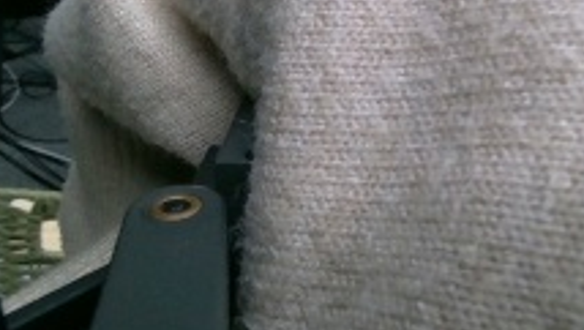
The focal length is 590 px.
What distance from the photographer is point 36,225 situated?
1.270 ft

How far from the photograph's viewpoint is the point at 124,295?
0.07 m

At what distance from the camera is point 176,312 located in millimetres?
67

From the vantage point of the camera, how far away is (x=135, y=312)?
67 millimetres

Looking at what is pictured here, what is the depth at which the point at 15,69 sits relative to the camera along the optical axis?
1.92 meters

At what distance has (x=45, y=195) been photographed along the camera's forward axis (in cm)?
37.6

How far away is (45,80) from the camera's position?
74.81 inches

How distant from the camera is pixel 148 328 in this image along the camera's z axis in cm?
6.5
